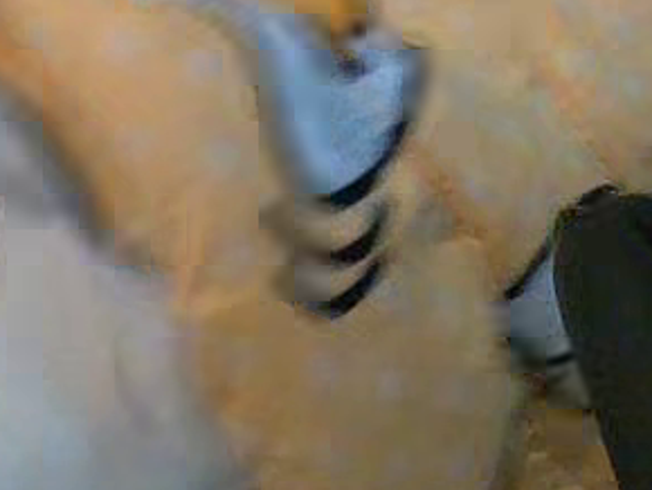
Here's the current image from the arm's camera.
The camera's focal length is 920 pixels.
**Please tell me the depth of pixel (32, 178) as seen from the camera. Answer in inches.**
11 in

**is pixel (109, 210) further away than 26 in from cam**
no

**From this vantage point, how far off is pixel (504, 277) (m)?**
0.33 m

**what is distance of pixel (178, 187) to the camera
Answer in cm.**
26 cm

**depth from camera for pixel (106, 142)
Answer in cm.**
26 cm

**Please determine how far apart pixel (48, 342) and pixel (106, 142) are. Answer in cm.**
7 cm

